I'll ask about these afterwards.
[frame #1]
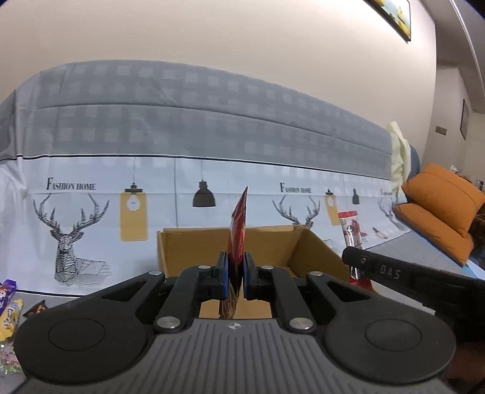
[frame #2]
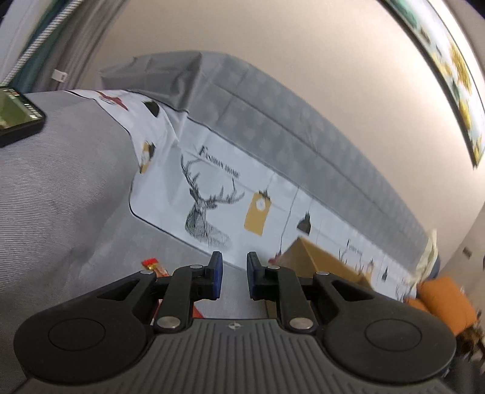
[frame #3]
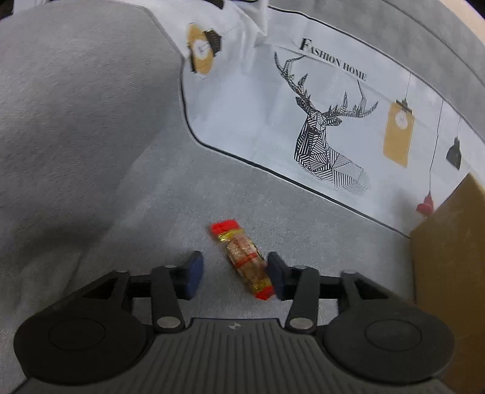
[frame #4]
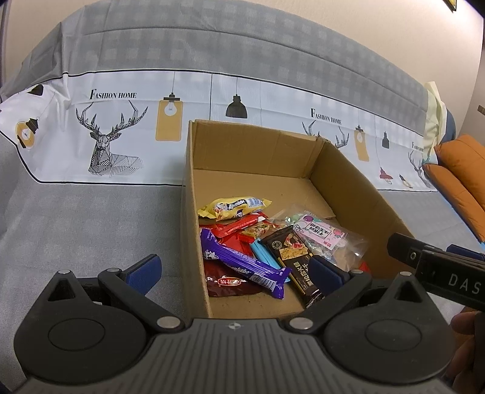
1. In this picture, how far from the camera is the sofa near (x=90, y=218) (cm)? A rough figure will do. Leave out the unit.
32
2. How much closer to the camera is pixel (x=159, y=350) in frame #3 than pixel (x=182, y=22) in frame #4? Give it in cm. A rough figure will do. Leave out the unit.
40
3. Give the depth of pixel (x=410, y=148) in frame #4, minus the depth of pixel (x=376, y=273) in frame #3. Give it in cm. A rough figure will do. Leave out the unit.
59
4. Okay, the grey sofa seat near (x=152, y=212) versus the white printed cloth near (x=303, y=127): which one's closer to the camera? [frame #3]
grey sofa seat
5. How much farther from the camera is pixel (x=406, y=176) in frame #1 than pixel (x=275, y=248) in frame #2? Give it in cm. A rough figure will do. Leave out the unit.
44
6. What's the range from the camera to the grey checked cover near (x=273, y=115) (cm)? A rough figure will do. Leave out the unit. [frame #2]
64
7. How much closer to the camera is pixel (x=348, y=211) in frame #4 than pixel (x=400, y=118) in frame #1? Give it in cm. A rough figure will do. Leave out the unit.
72
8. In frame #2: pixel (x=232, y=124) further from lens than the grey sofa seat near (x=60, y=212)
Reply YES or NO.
YES
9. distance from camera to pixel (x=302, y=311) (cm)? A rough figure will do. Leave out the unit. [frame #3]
7
